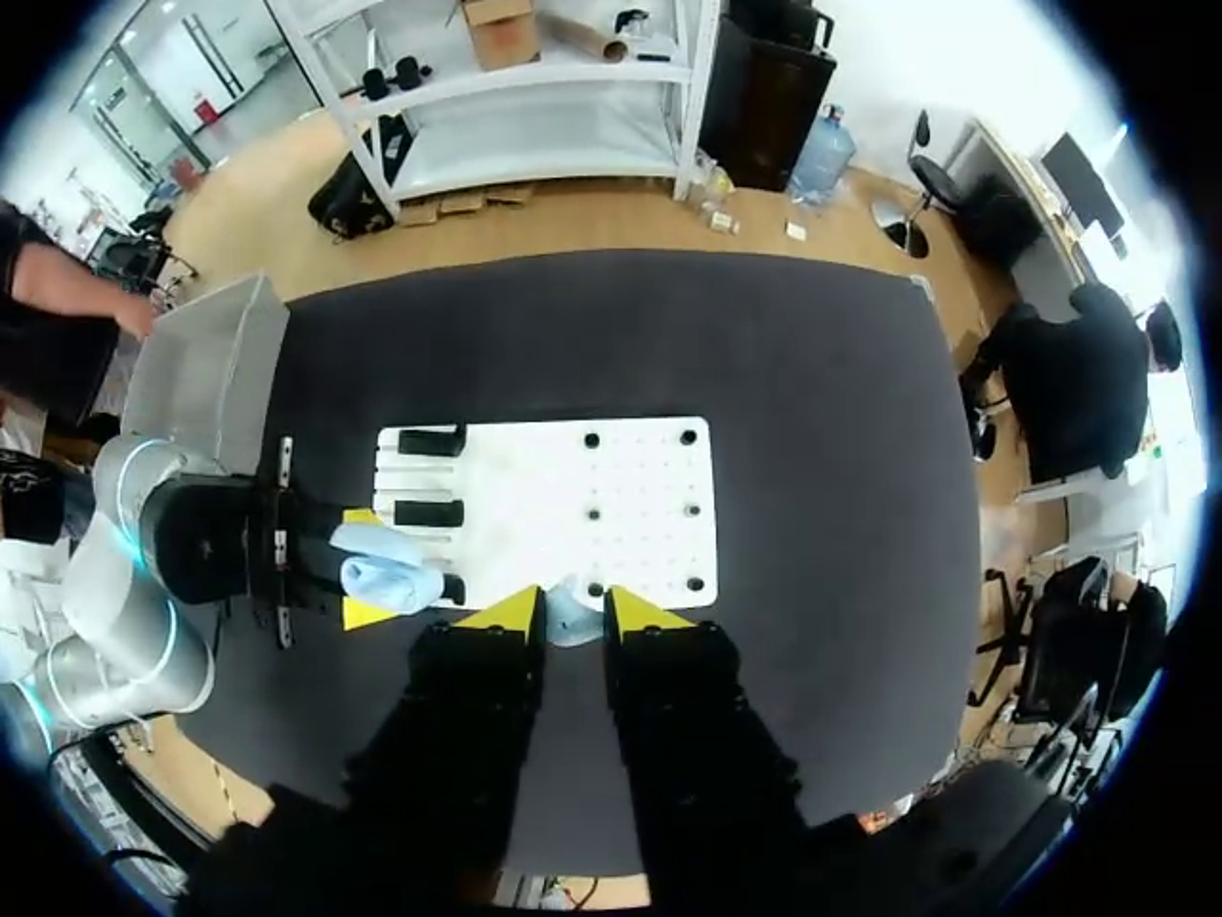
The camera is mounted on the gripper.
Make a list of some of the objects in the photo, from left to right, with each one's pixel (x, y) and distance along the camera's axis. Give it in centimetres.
1. black backpack: [346, 205], 118.5 cm
2. cardboard box: [424, 213], 129.3 cm
3. cardboard box: [474, 199], 128.2 cm
4. cardboard box: [518, 195], 127.5 cm
5. white metal shelf: [543, 136], 121.6 cm
6. white perforated board: [600, 505], 32.3 cm
7. large water bottle: [829, 148], 98.4 cm

